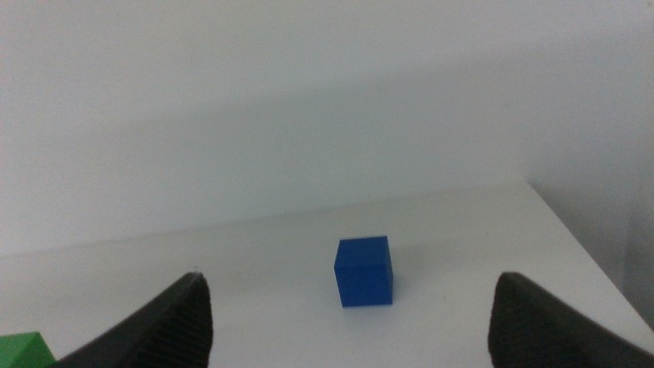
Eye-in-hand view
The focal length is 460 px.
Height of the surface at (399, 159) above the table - 0.05 m
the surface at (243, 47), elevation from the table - 0.23 m
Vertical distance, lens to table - 0.30 m
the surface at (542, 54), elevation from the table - 0.16 m
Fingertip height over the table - 0.22 m
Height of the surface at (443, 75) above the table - 0.15 m
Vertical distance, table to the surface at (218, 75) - 0.20 m
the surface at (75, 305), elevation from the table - 0.00 m
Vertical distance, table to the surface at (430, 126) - 0.09 m
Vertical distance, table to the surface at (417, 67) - 0.17 m
